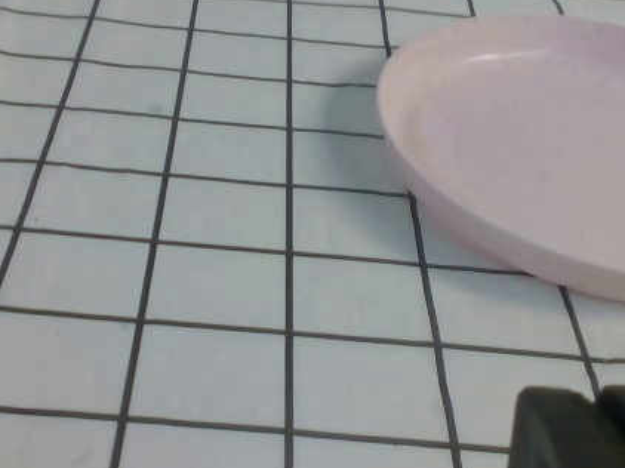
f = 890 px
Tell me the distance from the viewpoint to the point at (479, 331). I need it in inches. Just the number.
11.9
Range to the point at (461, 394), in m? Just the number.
0.280
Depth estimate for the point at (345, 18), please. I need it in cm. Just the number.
46.7
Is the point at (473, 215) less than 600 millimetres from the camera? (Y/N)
Y.
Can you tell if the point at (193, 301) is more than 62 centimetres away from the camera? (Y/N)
N.
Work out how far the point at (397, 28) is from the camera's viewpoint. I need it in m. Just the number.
0.464
